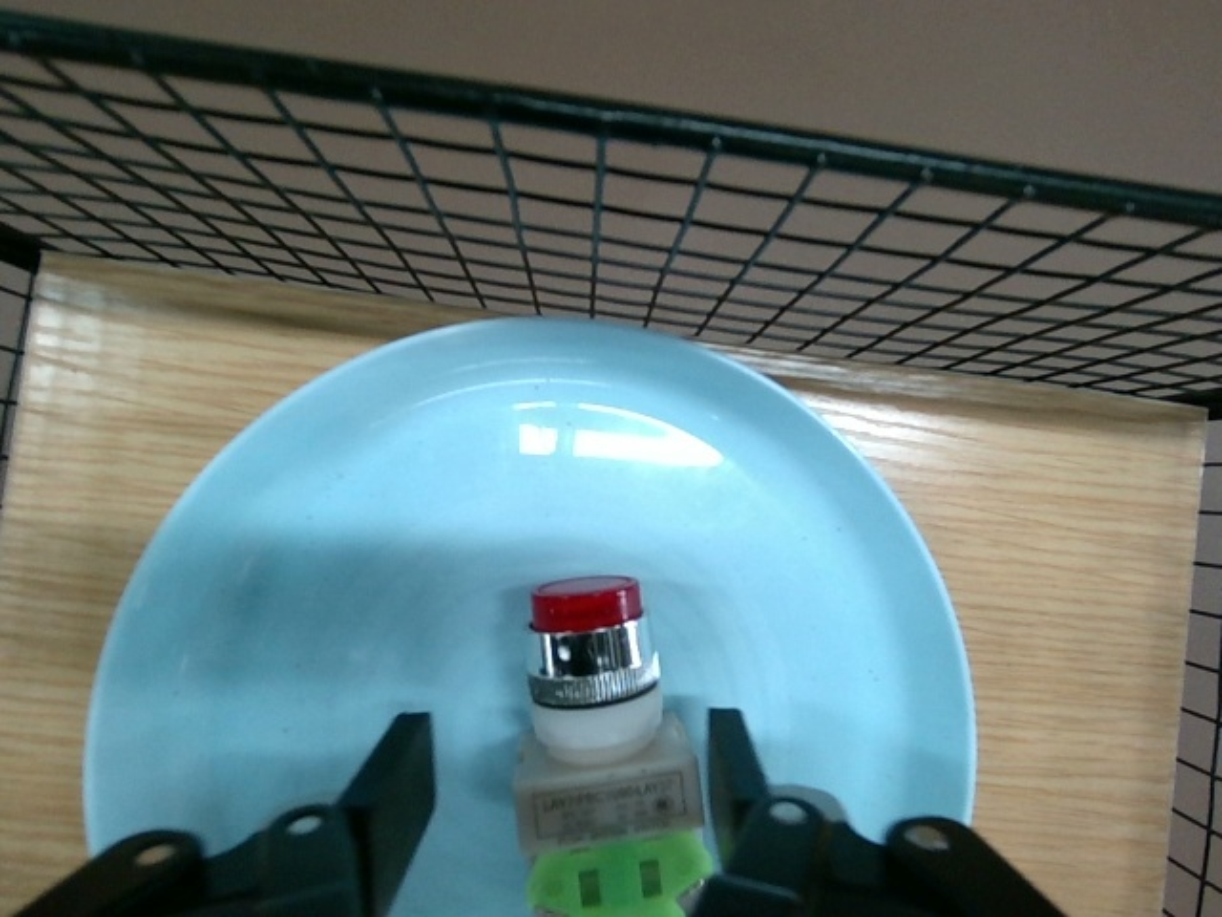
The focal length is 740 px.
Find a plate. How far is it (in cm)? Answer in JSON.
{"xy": [333, 583], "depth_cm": 16.7}
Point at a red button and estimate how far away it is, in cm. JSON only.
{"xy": [587, 602], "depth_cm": 15.3}
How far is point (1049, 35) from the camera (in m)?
0.339
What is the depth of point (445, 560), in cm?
16.7
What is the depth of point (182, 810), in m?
0.155
